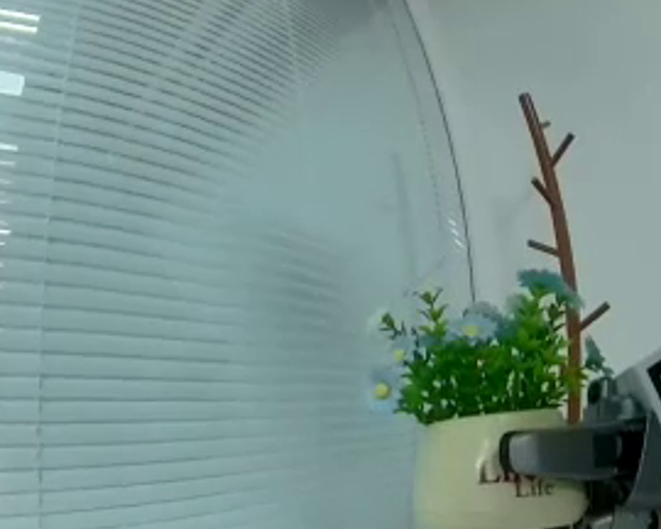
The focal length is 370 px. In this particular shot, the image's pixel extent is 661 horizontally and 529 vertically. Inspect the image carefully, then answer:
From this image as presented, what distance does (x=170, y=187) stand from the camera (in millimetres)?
388

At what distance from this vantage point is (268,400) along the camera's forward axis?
436mm

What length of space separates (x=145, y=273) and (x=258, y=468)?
27.3 centimetres

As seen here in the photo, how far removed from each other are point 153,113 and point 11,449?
1.269 feet

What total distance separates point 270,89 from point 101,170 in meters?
0.317

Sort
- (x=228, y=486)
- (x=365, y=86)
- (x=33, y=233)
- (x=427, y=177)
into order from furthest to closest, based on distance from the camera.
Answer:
(x=427, y=177) → (x=365, y=86) → (x=228, y=486) → (x=33, y=233)

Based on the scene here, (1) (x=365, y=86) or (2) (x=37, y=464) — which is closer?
(2) (x=37, y=464)

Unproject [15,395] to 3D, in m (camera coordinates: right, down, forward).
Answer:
(-0.251, 0.097, 0.213)

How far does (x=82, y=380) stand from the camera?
26.3cm

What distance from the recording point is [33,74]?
0.957 feet

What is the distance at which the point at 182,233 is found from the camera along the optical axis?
1.269ft

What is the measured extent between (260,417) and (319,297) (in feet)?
0.636

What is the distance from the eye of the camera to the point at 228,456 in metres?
0.374

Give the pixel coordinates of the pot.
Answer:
[488,476]

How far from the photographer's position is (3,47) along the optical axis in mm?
272

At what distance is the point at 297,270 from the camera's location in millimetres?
519

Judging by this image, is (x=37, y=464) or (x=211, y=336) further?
(x=211, y=336)

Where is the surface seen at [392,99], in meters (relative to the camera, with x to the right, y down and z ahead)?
(0.154, -0.371, 0.904)
